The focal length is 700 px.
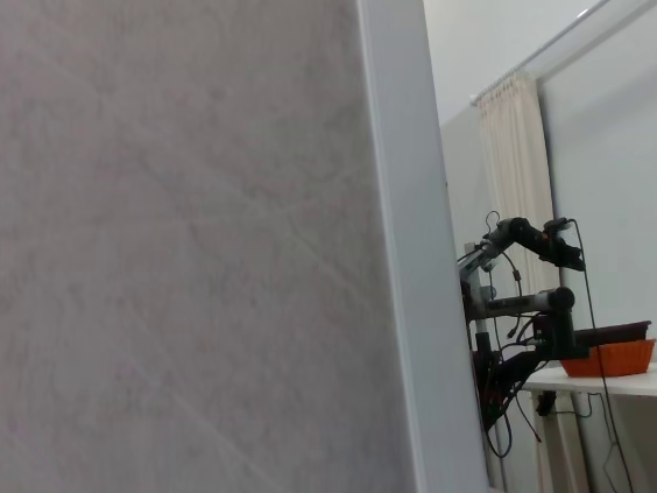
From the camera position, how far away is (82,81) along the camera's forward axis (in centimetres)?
54.4

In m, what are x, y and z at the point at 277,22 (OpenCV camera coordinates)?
(-0.042, -0.185, 0.588)

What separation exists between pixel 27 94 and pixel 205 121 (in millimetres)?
131

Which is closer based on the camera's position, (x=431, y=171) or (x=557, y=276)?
(x=431, y=171)

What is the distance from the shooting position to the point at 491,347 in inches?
78.23

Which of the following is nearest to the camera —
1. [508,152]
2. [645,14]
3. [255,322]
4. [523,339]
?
[255,322]

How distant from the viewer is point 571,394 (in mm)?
2971

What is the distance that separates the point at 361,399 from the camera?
0.562 m

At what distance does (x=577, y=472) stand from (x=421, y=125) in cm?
267.1

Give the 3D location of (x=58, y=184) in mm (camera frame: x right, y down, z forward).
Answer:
(-200, -46, 527)

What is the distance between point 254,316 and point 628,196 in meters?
2.361

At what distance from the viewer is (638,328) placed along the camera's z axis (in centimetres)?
219.3

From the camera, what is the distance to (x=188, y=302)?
1.762 feet

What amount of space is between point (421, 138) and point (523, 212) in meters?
2.509

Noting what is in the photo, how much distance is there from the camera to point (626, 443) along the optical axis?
8.827 feet

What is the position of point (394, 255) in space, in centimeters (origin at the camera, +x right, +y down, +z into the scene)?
(5.4, 0.8, 57.5)

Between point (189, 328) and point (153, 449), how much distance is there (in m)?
0.091

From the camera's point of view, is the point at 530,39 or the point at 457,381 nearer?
the point at 457,381

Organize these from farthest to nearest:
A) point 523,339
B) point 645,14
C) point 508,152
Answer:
1. point 508,152
2. point 645,14
3. point 523,339

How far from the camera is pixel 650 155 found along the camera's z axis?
2495 millimetres

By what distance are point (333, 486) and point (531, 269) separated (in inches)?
97.77

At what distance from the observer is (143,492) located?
1.692 ft

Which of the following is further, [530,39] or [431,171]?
[530,39]
